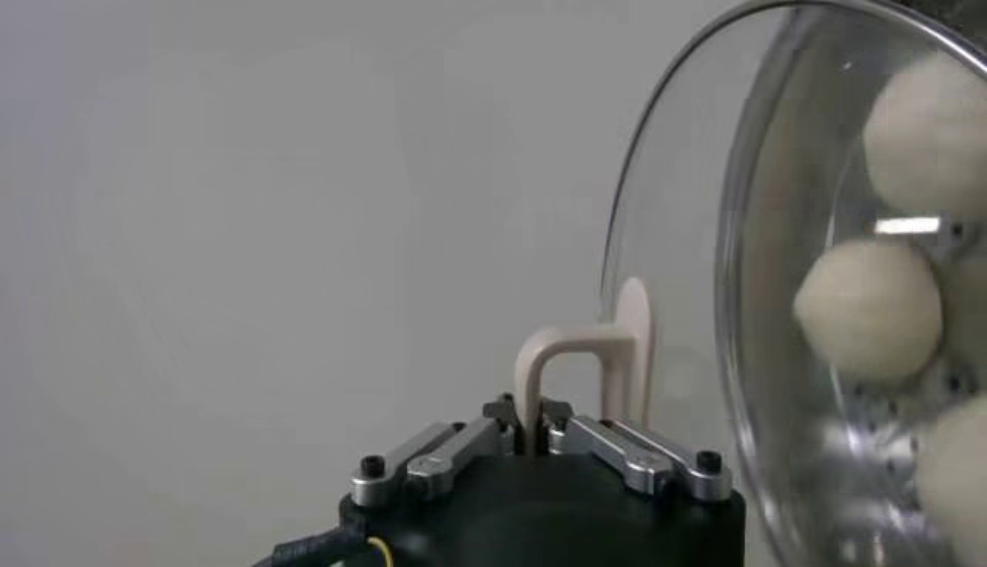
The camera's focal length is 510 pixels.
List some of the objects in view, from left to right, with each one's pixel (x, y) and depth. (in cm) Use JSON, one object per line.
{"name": "white steamed bun", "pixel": [872, 310], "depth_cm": 25.3}
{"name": "white steamed bun", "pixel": [924, 136], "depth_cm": 20.5}

